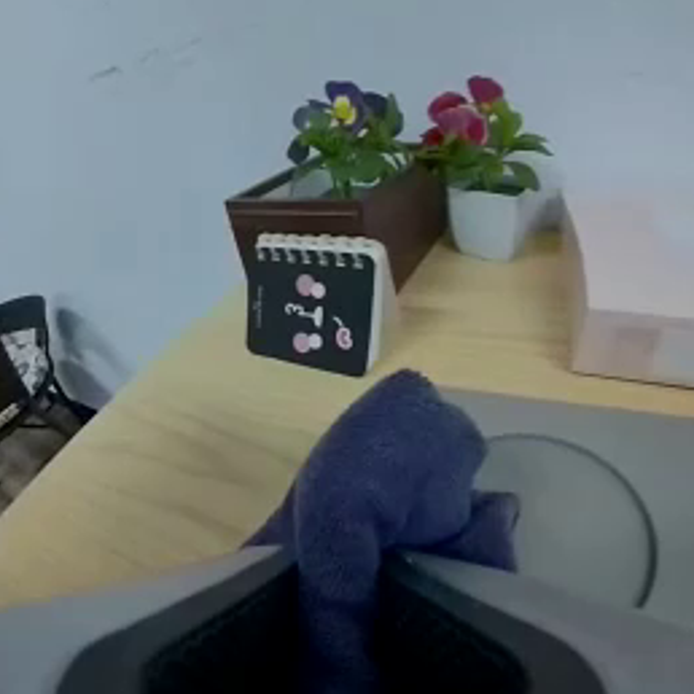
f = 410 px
Out of the blue cloth at 386,482 and the small white pot at 488,224, which one is the farther away? small white pot
Judging by the image, how wide do you think the small white pot at 488,224 is, in centimeters? No need to be exact. Digits only. 7
